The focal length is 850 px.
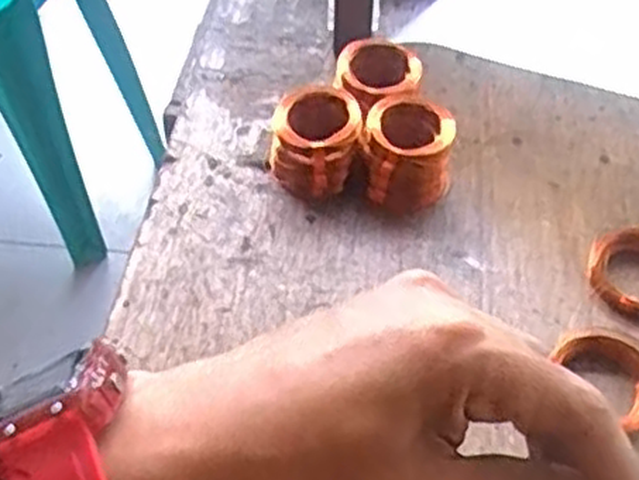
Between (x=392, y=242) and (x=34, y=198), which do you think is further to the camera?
(x=34, y=198)

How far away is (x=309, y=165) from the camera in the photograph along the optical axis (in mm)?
472

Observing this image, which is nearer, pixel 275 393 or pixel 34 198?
pixel 275 393

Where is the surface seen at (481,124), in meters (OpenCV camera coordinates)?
(0.102, -0.072, 0.534)

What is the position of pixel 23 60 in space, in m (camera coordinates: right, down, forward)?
(-0.377, -0.229, 1.082)

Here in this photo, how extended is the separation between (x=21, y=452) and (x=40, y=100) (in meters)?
0.986

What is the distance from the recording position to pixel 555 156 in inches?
20.40

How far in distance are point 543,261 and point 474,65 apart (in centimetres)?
17.3

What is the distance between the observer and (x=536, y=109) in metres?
0.545

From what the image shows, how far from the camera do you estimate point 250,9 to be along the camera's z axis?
2.006 ft

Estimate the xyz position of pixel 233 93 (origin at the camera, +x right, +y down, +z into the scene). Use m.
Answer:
(-0.056, -0.094, 0.550)

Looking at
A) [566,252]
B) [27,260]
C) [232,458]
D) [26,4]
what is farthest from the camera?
[27,260]

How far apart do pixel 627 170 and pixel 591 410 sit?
12.03 inches

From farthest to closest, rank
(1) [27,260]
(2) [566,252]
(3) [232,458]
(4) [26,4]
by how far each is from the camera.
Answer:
1. (1) [27,260]
2. (4) [26,4]
3. (2) [566,252]
4. (3) [232,458]

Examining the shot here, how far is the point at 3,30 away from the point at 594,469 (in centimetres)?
97.2

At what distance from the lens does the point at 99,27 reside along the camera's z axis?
1.245m

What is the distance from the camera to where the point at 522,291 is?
1.463 ft

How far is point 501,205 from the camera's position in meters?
0.489

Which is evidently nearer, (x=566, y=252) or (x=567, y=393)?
(x=567, y=393)

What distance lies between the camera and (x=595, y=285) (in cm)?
44.4

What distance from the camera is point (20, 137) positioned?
1.172 metres

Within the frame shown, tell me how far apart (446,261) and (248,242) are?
0.355 feet

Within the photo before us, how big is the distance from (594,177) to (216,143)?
0.228 metres
